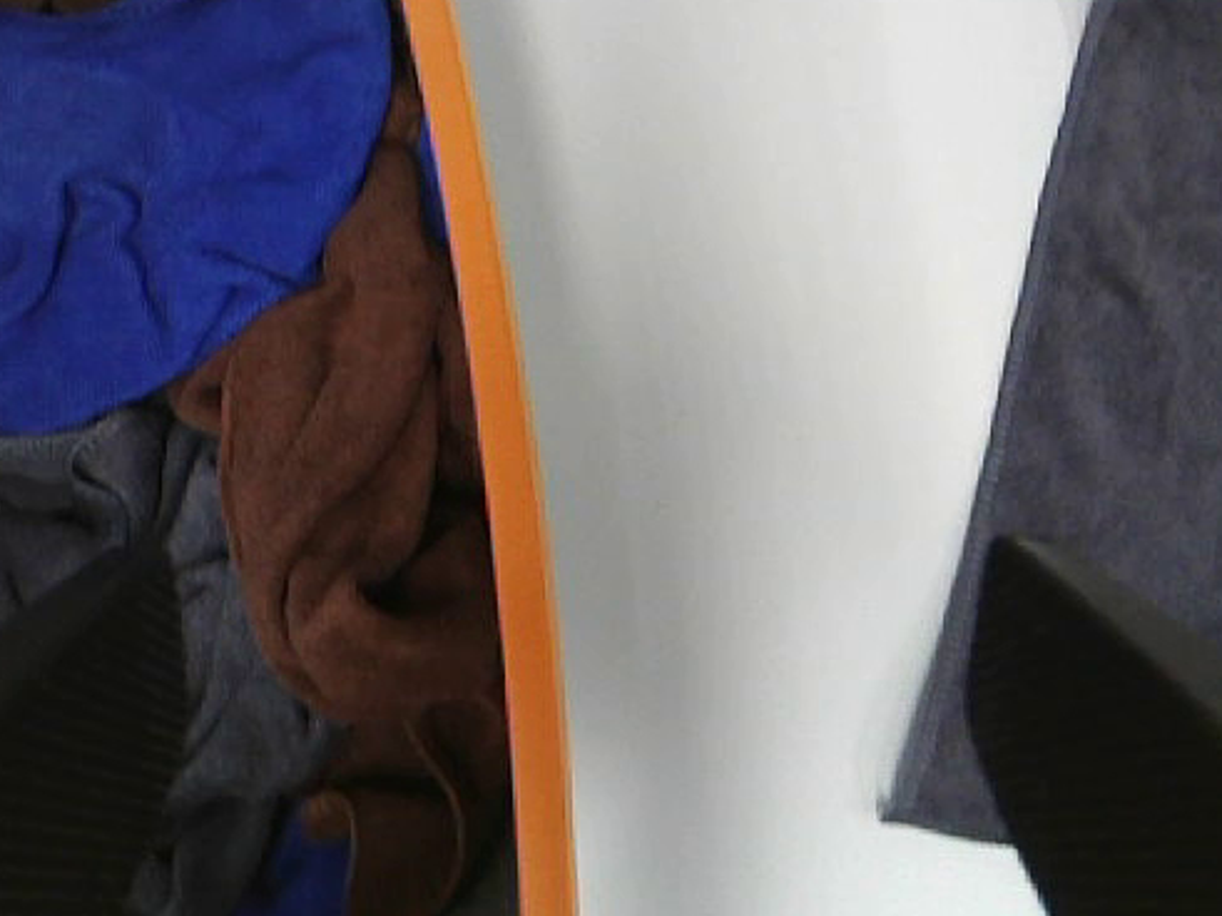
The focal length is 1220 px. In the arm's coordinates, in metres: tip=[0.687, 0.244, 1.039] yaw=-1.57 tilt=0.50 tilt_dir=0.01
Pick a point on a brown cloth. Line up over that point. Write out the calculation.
Brown cloth: pixel (339, 409)
Spot straight below the gripper: (561, 557)
Offset right in the picture ≈ -0.063 m
Offset up in the picture ≈ 0.033 m
Picture right, in the arm's axes = (cos(yaw), sin(yaw)) = (cos(-1.57), sin(-1.57)) = (0.001, -1.000)
Picture up, in the arm's axes = (-sin(yaw), cos(yaw)) = (1.000, 0.001)
Move = offset right × picture right + offset up × picture up = -0.063 × (0.001, -1.000) + 0.033 × (1.000, 0.001) = (0.033, 0.063) m
New position = tip + move = (0.687, 0.244) + (0.033, 0.063) = (0.720, 0.307) m
Length of the move = √(0.033² + 0.063²) = 0.071 m
Lined up already (within 0.02 m)? 0.071 ≥ 0.02, so no
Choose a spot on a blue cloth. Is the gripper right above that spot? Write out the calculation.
Blue cloth: pixel (58, 205)
Spot straight below the gripper: (561, 557)
Offset right in the picture ≈ -0.153 m
Offset up in the picture ≈ 0.094 m
Picture right, in the arm's axes = (cos(yaw), sin(yaw)) = (cos(-1.57), sin(-1.57)) = (0.001, -1.000)
Picture up, in the arm's axes = (-sin(yaw), cos(yaw)) = (1.000, 0.001)
Move = offset right × picture right + offset up × picture up = -0.153 × (0.001, -1.000) + 0.094 × (1.000, 0.001) = (0.094, 0.153) m
New position = tip + move = (0.687, 0.244) + (0.094, 0.153) = (0.781, 0.397) m
Length of the move = √(0.094² + 0.153²) = 0.180 m
Lined up (within 0.02 m)? 0.180 ≥ 0.02, so no
